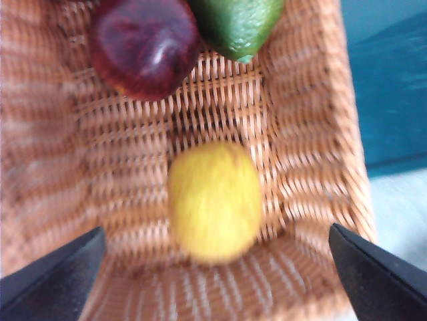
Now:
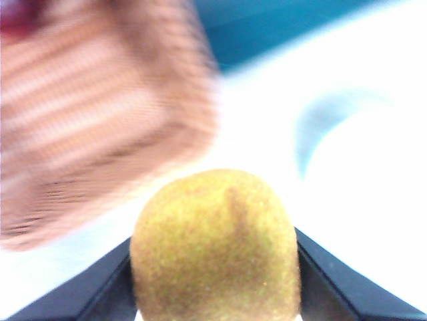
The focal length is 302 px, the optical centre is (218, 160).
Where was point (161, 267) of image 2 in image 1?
moved
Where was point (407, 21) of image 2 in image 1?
out of view
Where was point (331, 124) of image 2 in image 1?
out of view
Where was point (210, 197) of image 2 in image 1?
moved
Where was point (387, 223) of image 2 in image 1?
out of view
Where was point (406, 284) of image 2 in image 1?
out of view
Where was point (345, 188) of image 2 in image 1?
out of view
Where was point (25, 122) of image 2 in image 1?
[127, 185]
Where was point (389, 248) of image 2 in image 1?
out of view
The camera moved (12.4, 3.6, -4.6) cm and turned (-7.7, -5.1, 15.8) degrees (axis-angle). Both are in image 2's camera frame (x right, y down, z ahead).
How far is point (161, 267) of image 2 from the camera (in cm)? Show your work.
Match in image 1: it moved, so can't triangulate
Estimated depth ~ 8.3 cm
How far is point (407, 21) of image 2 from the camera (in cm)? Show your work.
Match in image 1: out of view, so can't triangulate
Estimated depth ~ 28.3 cm
